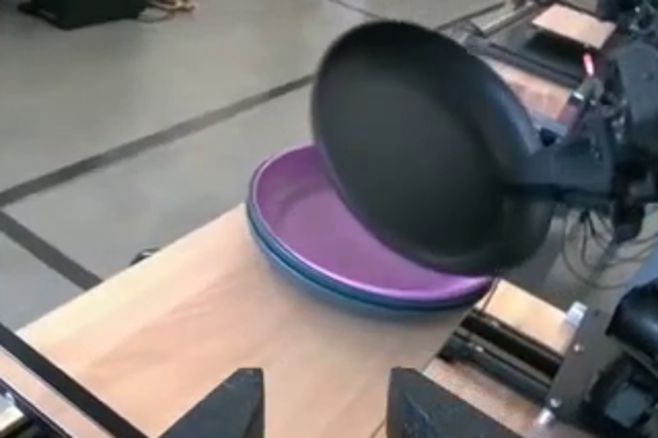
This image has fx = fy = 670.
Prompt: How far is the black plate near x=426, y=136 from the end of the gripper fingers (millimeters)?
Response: 414 millimetres

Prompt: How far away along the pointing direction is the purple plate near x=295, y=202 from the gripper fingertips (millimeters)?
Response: 422 millimetres

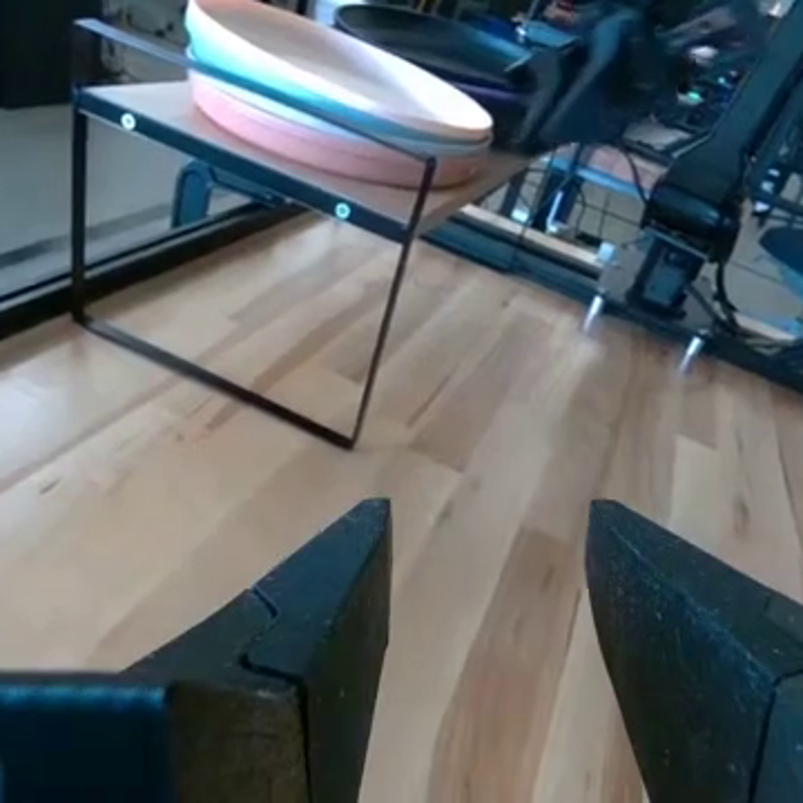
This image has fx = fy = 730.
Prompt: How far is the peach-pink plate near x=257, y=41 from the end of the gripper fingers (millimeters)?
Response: 315 millimetres

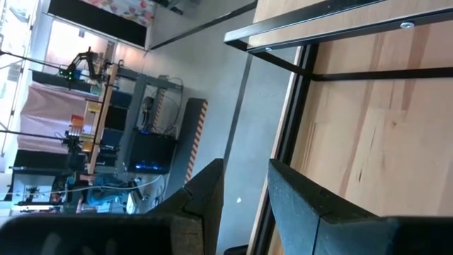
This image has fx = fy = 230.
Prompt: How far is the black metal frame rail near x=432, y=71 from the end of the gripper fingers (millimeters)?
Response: 263 millimetres

